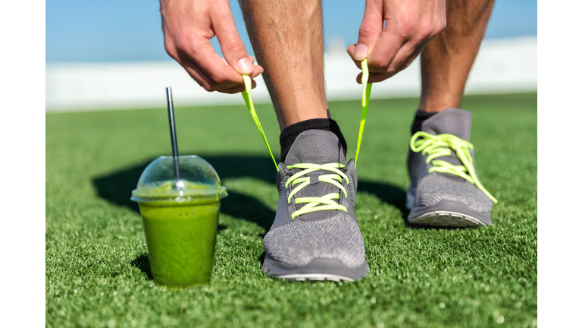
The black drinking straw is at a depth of 0.572 m.
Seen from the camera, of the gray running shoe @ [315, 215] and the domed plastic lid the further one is the gray running shoe.
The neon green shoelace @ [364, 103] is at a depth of 0.630 m.
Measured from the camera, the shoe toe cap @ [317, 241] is 0.602 m away.
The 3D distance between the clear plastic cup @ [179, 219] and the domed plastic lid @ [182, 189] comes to 0.030 m.
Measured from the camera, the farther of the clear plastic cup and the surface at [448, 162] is the surface at [448, 162].
